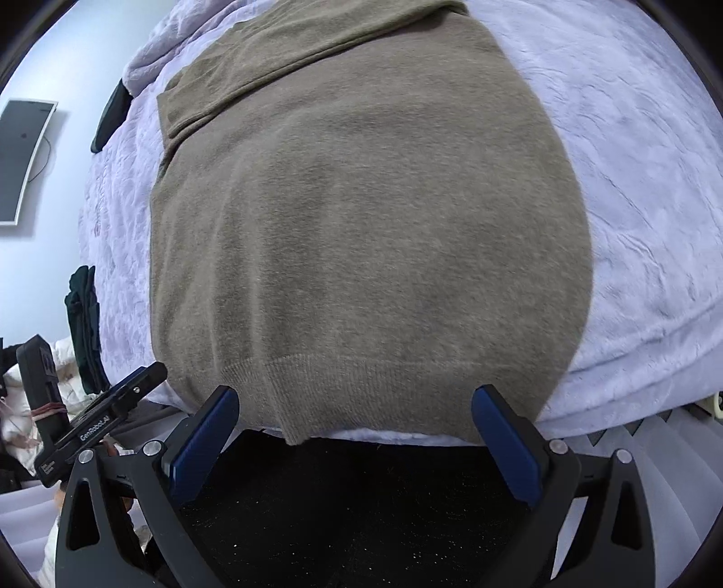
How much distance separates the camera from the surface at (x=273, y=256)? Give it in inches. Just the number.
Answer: 6.8
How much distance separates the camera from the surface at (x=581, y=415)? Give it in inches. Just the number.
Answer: 4.7
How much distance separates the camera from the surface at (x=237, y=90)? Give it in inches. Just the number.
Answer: 8.2
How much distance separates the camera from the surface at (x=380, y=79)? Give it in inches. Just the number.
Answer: 6.3
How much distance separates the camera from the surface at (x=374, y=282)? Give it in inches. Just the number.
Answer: 6.1
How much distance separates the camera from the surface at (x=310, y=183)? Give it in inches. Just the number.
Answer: 6.5
